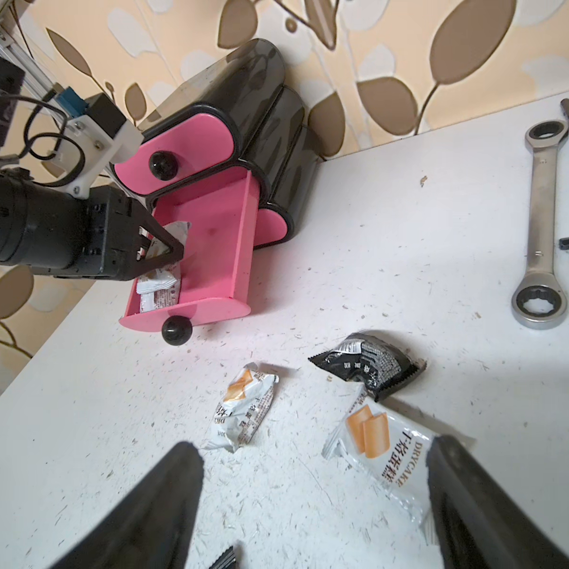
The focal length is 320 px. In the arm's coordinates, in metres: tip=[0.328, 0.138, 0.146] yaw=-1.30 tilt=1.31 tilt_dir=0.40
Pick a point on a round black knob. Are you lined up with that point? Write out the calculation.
Round black knob: at (163, 162)
Going straight down, the gripper lands at: (421, 550)
Error right in the image ≈ -0.178 m
Error up in the image ≈ 0.317 m
Image right, in the arm's axes = (cos(yaw), sin(yaw)) = (cos(-1.30), sin(-1.30)) = (0.267, -0.964)
Image up, in the arm's axes = (-sin(yaw), cos(yaw)) = (0.964, 0.267)
Move = error right × image right + error up × image up = -0.178 × (0.267, -0.964) + 0.317 × (0.964, 0.267) = (0.258, 0.256) m
New position = tip + move = (0.328, 0.138) + (0.258, 0.256) = (0.586, 0.394) m
Length of the move = √(0.258² + 0.256²) = 0.363 m
Lined up (within 0.02 m)? 0.363 ≥ 0.02, so no
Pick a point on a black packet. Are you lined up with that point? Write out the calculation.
Black packet: at (365, 360)
Going straight down, the gripper lands at: (421, 550)
Error right in the image ≈ -0.009 m
Error up in the image ≈ 0.104 m
Image right, in the arm's axes = (cos(yaw), sin(yaw)) = (cos(-1.30), sin(-1.30)) = (0.267, -0.964)
Image up, in the arm's axes = (-sin(yaw), cos(yaw)) = (0.964, 0.267)
Move = error right × image right + error up × image up = -0.009 × (0.267, -0.964) + 0.104 × (0.964, 0.267) = (0.098, 0.036) m
New position = tip + move = (0.328, 0.138) + (0.098, 0.036) = (0.426, 0.174) m
Length of the move = √(0.098² + 0.036²) = 0.104 m
Lined up (within 0.02 m)? 0.104 ≥ 0.02, so no
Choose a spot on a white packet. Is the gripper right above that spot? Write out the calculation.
White packet: at (242, 408)
Going straight down, the gripper lands at: (421, 550)
Error right in the image ≈ -0.128 m
Error up in the image ≈ 0.098 m
Image right, in the arm's axes = (cos(yaw), sin(yaw)) = (cos(-1.30), sin(-1.30)) = (0.267, -0.964)
Image up, in the arm's axes = (-sin(yaw), cos(yaw)) = (0.964, 0.267)
Move = error right × image right + error up × image up = -0.128 × (0.267, -0.964) + 0.098 × (0.964, 0.267) = (0.060, 0.150) m
New position = tip + move = (0.328, 0.138) + (0.060, 0.150) = (0.388, 0.288) m
Length of the move = √(0.060² + 0.150²) = 0.162 m
Lined up (within 0.02 m)? 0.162 ≥ 0.02, so no
